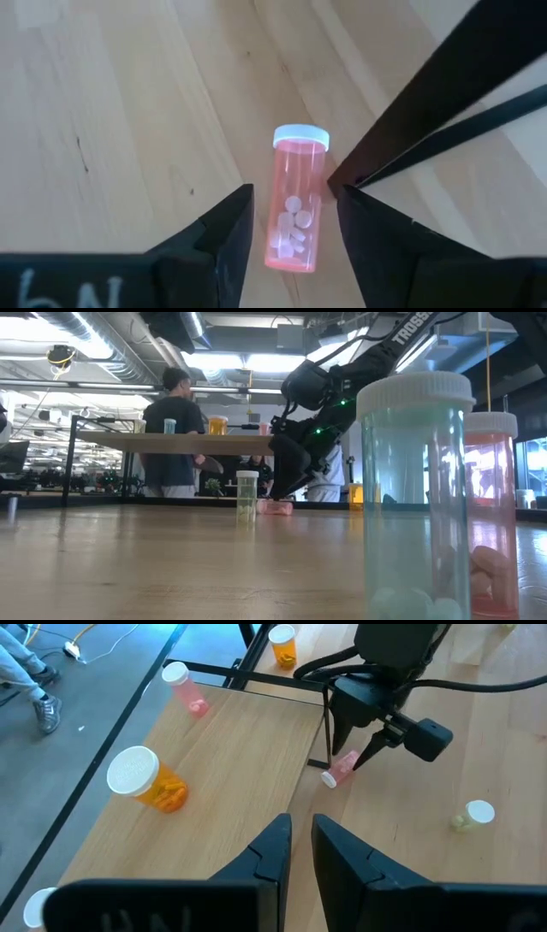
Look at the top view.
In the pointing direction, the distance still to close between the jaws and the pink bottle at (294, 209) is 0.009 metres.
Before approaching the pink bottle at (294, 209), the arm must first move 0.001 metres to the left and 0.011 metres down.
